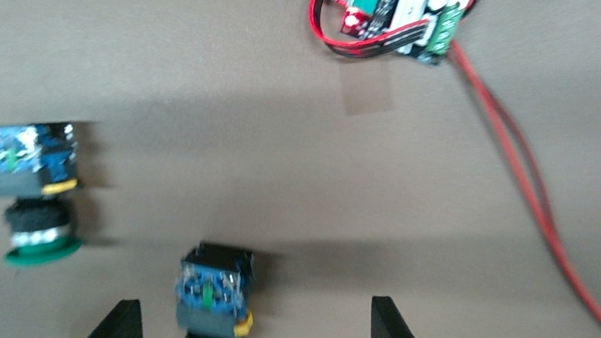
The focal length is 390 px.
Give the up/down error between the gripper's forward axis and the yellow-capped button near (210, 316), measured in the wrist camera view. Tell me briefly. Estimate: 0.023 m down.
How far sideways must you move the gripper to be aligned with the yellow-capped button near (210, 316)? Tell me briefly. 0.028 m to the left, more or less.
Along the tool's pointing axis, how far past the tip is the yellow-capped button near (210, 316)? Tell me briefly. About 0.036 m.
